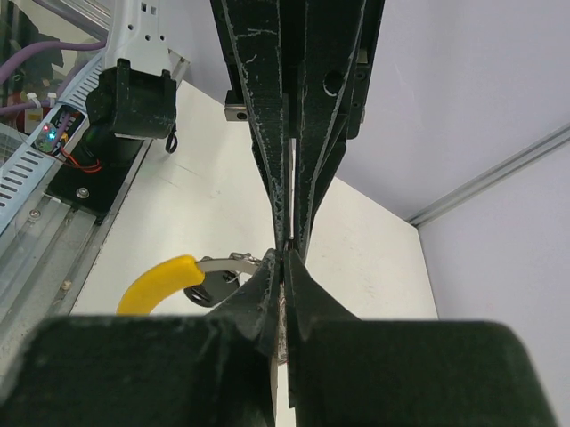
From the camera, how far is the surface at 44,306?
0.342 meters

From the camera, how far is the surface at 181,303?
0.428 meters

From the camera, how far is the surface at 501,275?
0.733 meters

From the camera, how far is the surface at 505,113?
0.728 meters

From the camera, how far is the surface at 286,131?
0.145 meters

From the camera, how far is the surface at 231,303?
0.087 meters

